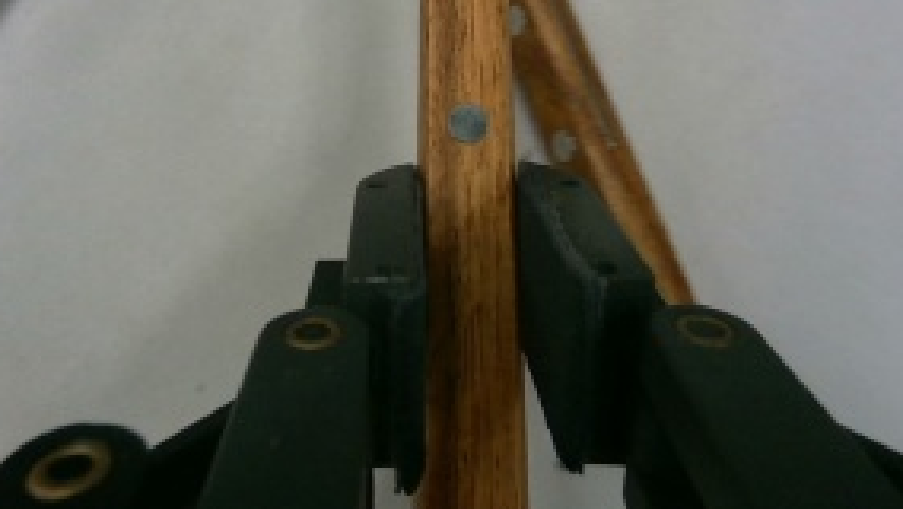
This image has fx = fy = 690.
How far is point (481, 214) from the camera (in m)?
0.086
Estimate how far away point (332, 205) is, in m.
0.133
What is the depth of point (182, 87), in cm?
13.8
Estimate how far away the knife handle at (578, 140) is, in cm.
12.3
